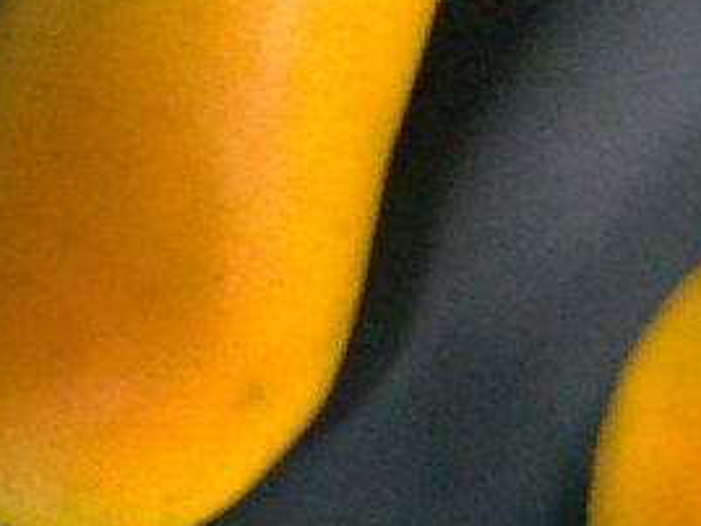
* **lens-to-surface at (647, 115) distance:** 0.164 m
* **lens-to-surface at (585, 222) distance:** 0.168 m
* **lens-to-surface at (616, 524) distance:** 0.134 m
